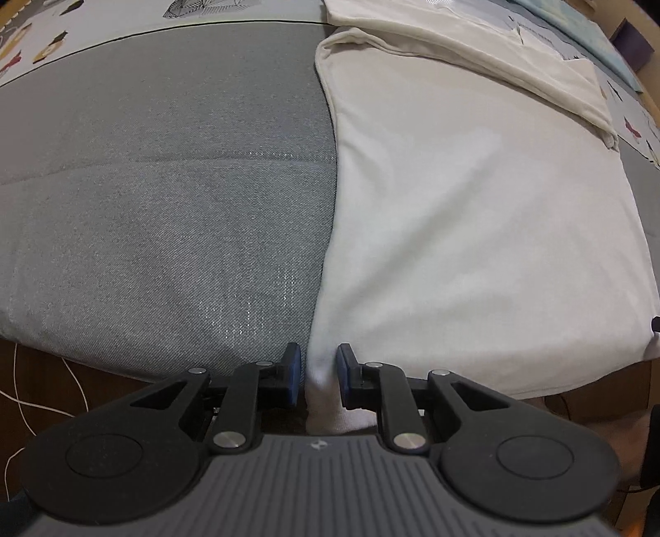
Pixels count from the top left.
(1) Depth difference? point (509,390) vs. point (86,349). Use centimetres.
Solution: Point (509,390) sits 2.8cm further back.
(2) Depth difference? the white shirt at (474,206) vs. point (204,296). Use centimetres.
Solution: The white shirt at (474,206) sits 3.3cm further back.
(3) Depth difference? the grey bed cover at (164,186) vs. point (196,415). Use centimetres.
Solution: The grey bed cover at (164,186) sits 11.3cm further back.
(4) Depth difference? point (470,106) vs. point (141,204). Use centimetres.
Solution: Point (470,106) sits 5.4cm further back.
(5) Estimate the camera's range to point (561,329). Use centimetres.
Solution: I'd say 19.2cm.
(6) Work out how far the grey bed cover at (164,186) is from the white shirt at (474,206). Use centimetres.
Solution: Close to 22.5cm.
